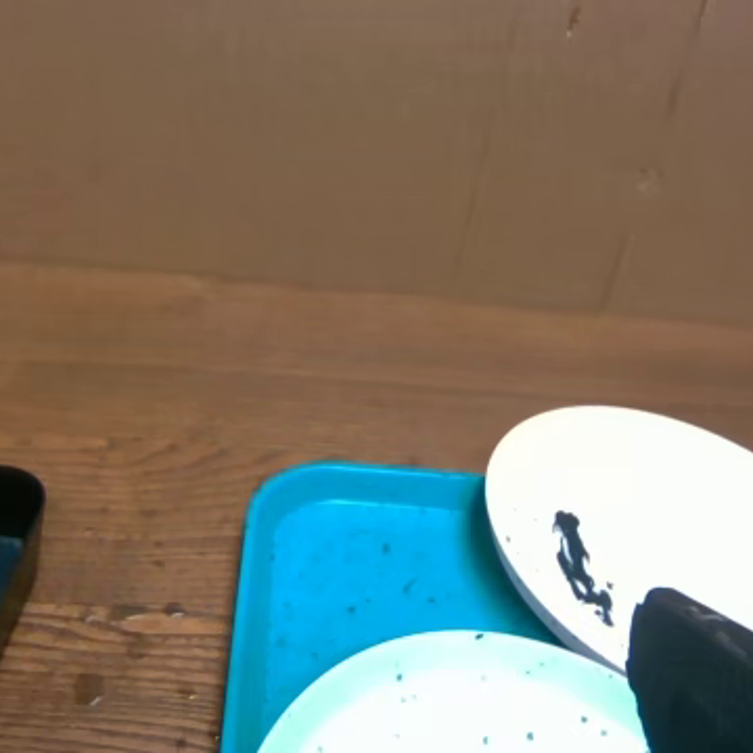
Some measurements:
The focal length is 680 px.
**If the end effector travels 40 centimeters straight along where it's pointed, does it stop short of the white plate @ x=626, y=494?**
No

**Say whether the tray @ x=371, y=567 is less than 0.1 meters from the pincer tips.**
No

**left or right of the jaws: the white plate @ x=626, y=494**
Confirmed: right.

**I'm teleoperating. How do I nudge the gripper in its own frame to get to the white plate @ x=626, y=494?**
It's 17.7 centimeters to the right, 14.6 centimeters down and 23.1 centimeters forward.

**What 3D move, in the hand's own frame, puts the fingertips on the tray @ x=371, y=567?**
The fingertips will meet the tray @ x=371, y=567 after a gripper-frame move of 3.4 centimeters to the right, 15.1 centimeters down and 18.0 centimeters forward.

